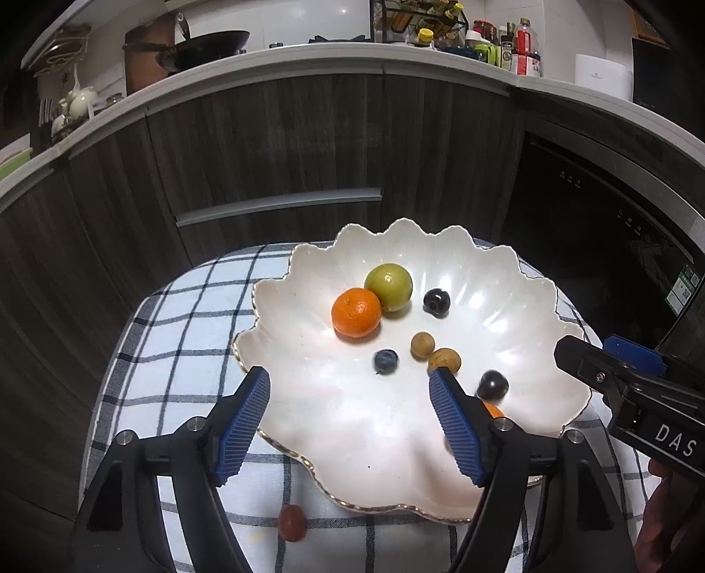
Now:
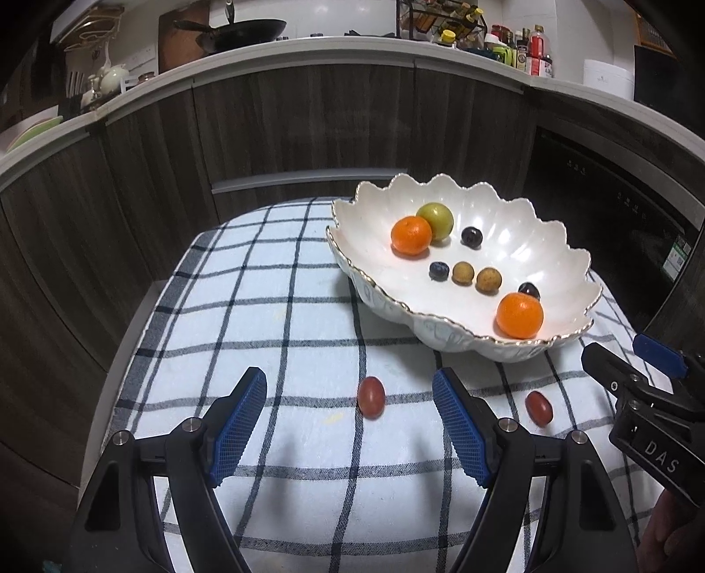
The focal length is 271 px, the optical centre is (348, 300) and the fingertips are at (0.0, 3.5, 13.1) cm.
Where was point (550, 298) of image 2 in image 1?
[524, 387]
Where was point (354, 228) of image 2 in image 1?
[285, 309]
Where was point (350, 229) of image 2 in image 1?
[280, 312]
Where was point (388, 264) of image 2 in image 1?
[328, 352]
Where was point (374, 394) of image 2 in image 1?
[291, 525]
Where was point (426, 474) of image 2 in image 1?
out of view
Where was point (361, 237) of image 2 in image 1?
[295, 318]
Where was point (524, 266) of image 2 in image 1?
[497, 340]
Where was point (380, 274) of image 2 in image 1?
[314, 370]
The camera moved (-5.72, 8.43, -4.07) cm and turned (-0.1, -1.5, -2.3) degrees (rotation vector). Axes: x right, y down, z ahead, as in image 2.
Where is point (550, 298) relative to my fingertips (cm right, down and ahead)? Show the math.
Same point in image 1: (524, 387)
Lens distortion: too large to triangulate
Depth ≈ 22.9 cm
Right of the camera ≈ 21.3 cm
Down from the camera ≈ -0.2 cm
From the fingertips = (right, down, depth) - fingertips = (21.3, -0.2, 22.9) - (0.0, 3.5, 13.1) = (21.3, -3.7, 9.8) cm
Is that point where the fingertips would close? no
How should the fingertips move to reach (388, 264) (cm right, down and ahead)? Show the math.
Same point in image 1: (328, 352)
Lens distortion: small
With the camera's turn undone = (328, 352) rotated by (0.1, 1.5, 2.3) degrees = (333, 351)
Disparity in y = 351 - 264 = 87 px
Pixels from centre = 351 - 300 = 51 px
Depth = (focal length × move down - pixels from centre × move ahead) / disparity = (271 × 8.43 - 51 × (-4.07)) / 87 = (2284.53 - (-207.57)) / 87 = 2492.1 / 87 = 28.6 cm
Right of the camera = (x - centre x) × depth / focal length = (388 - 348) × 28.6 / 271 = 4.2 cm
Down from the camera = (y - centre y) × depth / focal length = (264 - 300) × 28.6 / 271 = -3.8 cm
From the fingertips = (right, down, depth) - fingertips = (4.2, -3.8, 28.6) - (0.0, 3.5, 13.1) = (4.2, -7.3, 15.5) cm
Is that point where the fingertips would close? no
